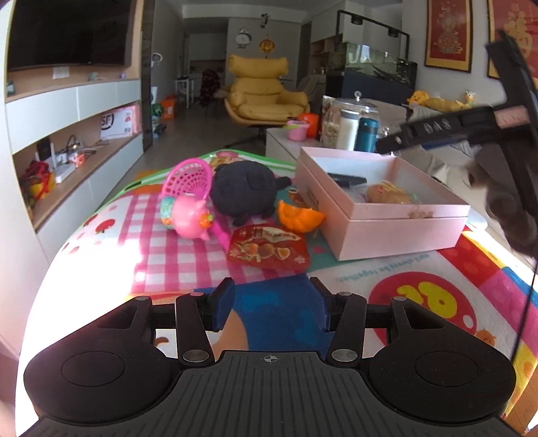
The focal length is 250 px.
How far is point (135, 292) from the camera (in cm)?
19.3
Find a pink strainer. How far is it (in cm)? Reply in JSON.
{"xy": [191, 176], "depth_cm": 31.3}
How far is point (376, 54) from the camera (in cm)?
216.2
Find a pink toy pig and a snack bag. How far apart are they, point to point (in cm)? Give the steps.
Pink toy pig: at (191, 217), depth ≈ 24.2 cm
Snack bag: at (264, 246), depth ≈ 24.3 cm
Difference in the image plane ≈ 7.8 cm
Depth difference = 24.3 - 24.2 = 0.1 cm
Total distance = sqrt(difference in the image plane^2 + depth difference^2) = sqrt(7.8^2 + 0.1^2) = 7.8 cm
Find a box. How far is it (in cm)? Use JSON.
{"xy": [357, 231], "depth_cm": 23.7}
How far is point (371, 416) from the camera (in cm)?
3.7
